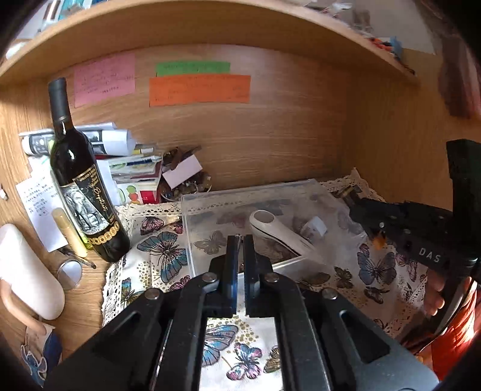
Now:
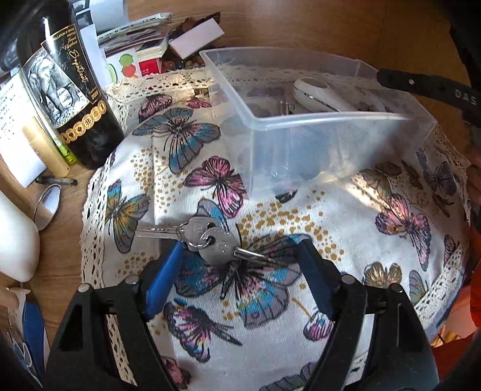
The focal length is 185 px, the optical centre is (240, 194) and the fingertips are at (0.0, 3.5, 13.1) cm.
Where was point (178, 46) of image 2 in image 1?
[168, 178]
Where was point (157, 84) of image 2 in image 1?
[153, 209]
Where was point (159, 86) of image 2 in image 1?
[154, 211]
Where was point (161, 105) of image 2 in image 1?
[156, 226]
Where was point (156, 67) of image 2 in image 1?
[152, 196]
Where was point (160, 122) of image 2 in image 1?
[155, 243]
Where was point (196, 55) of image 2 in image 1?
[182, 185]
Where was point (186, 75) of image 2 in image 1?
[173, 205]
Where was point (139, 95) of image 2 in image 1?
[141, 214]
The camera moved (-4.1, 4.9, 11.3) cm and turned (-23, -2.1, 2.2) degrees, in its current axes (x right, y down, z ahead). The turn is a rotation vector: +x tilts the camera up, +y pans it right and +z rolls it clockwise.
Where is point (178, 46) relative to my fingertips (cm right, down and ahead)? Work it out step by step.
Match in image 1: (168, 178)
Lens distortion: too large to triangulate
Estimated depth ≈ 17.8 cm
Right of the camera ≈ -8.3 cm
Down from the camera ≈ -19.9 cm
From the fingertips = (right, down, depth) - fingertips = (-8.3, -19.9, 17.8) - (0.0, 3.5, 13.1) = (-8.3, -23.4, 4.7) cm
If I closed now, would that point be between the fingertips? no
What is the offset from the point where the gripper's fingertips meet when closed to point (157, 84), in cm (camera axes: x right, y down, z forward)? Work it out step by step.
Match in image 1: (153, 209)
Lens distortion: too large to triangulate
Estimated depth ≈ 18.7 cm
Right of the camera ≈ -10.5 cm
Down from the camera ≈ -13.9 cm
From the fingertips = (right, down, depth) - fingertips = (-10.5, -13.9, 18.7) - (0.0, 3.5, 13.1) = (-10.5, -17.4, 5.6) cm
If I closed now, would that point be between the fingertips? no
